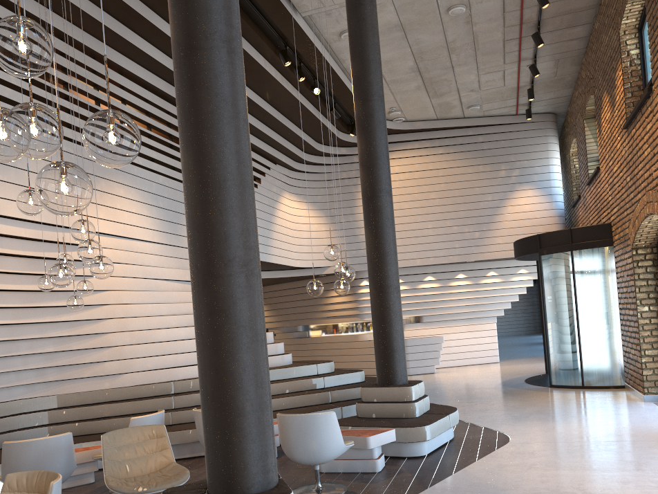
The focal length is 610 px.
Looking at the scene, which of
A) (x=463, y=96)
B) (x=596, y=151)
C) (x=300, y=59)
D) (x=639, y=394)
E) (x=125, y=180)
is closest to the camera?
(x=125, y=180)

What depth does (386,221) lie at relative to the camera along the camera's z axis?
739 centimetres

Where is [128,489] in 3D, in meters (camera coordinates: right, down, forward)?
(-1.54, 1.85, 4.47)

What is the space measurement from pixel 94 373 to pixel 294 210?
321 inches

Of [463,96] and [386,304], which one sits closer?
[386,304]

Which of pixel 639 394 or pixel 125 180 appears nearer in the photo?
pixel 125 180

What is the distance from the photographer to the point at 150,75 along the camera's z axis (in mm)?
9243

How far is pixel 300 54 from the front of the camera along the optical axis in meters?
10.8

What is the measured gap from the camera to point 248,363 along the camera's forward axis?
3043mm

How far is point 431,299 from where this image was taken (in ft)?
52.7

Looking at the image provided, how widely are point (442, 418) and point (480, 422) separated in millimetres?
1606

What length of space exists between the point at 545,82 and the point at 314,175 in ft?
18.3

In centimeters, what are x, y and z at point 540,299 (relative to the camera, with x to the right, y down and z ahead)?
(456, 113, 1319)

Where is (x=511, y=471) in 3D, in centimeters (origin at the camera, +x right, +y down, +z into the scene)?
(171, 209, 553)

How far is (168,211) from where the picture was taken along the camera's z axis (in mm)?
9327

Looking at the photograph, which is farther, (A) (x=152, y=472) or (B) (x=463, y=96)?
(B) (x=463, y=96)

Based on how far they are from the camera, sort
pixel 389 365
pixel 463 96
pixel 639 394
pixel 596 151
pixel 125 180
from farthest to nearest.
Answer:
pixel 463 96 > pixel 596 151 > pixel 639 394 > pixel 125 180 > pixel 389 365

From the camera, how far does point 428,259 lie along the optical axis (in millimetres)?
15235

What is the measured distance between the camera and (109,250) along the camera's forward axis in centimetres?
781

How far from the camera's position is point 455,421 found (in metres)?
7.05

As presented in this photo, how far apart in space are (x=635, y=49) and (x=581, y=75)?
4.02 m

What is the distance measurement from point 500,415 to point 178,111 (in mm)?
6860

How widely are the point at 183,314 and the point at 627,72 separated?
278 inches
